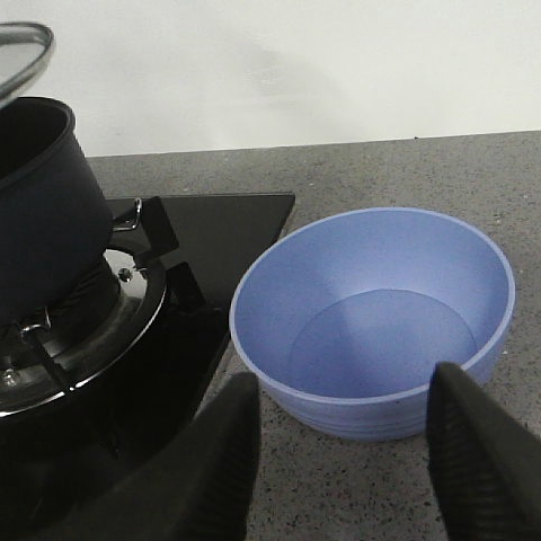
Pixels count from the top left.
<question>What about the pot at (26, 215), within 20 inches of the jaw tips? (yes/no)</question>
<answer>Yes</answer>
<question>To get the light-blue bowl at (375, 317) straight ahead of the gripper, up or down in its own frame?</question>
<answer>Down</answer>
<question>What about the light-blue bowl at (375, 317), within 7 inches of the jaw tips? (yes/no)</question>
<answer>No</answer>
